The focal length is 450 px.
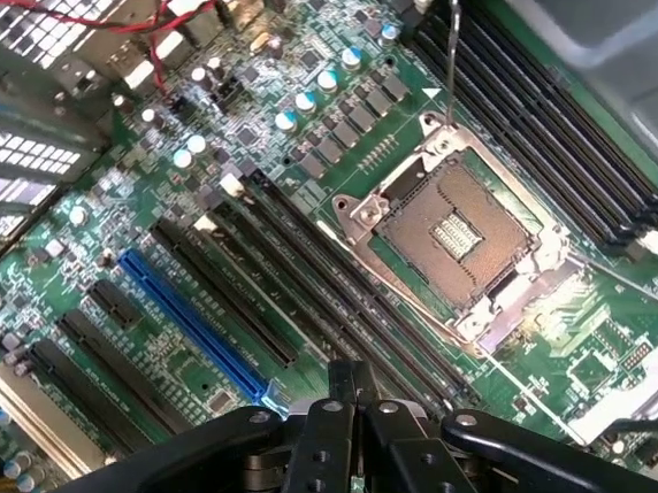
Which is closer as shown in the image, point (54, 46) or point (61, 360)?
point (54, 46)

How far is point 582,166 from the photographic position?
0.212 metres

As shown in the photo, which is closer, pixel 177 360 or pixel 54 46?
pixel 54 46

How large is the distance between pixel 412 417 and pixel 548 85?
171 mm

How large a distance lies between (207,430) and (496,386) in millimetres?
161

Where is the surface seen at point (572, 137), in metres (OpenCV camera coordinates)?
(0.112, -0.050, 0.210)

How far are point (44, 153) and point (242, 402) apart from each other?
0.138 m

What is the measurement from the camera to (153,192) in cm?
21.1

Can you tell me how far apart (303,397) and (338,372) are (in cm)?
7.8

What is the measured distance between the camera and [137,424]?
213 millimetres

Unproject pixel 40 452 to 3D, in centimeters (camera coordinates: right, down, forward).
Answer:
(-13.8, 9.9, 21.1)

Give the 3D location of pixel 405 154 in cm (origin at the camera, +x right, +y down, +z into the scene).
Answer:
(3.5, -4.3, 21.2)

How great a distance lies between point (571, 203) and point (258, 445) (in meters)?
0.181

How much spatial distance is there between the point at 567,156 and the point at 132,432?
0.794 feet

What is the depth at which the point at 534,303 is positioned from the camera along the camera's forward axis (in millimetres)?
209

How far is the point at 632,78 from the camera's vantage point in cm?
19.0

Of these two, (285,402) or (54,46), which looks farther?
(285,402)

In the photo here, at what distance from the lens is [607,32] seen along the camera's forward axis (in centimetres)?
18.4

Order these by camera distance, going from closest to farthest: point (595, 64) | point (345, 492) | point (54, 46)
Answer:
point (345, 492) → point (54, 46) → point (595, 64)

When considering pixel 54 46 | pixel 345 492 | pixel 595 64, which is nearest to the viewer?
pixel 345 492

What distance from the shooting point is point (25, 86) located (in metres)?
0.165

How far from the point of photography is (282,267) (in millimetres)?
208

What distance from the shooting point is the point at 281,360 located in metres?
0.203
